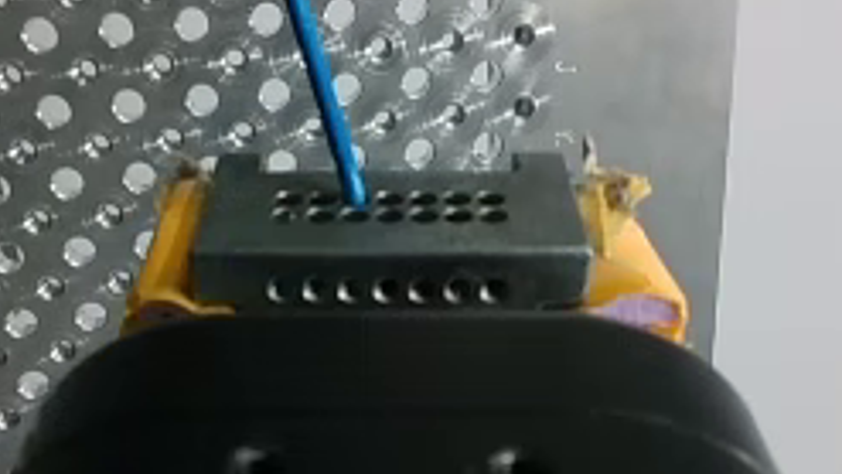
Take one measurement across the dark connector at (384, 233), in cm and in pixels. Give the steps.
True size ≈ 4.2 cm
Edges: (199, 233), (584, 233)
Size in the image = 584 − 199 = 385 px
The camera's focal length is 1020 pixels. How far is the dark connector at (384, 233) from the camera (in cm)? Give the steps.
Distance from the camera = focal length × true size / size in the image = 1020 × 4.2 / 385 = 11.1 cm
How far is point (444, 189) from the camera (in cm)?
11.8
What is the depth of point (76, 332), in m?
0.303
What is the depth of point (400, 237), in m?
0.110
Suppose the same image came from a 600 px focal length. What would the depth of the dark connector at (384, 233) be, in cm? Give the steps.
Distance from the camera = focal length × true size / size in the image = 600 × 4.2 / 385 = 6.5 cm
